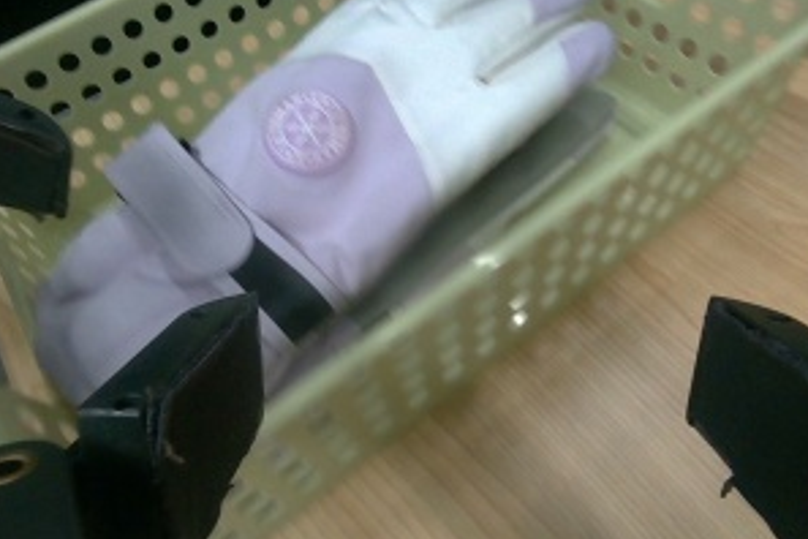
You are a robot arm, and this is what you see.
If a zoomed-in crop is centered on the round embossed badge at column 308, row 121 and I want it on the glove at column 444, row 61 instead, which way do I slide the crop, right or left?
right
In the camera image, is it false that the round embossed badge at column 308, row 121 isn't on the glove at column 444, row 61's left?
yes
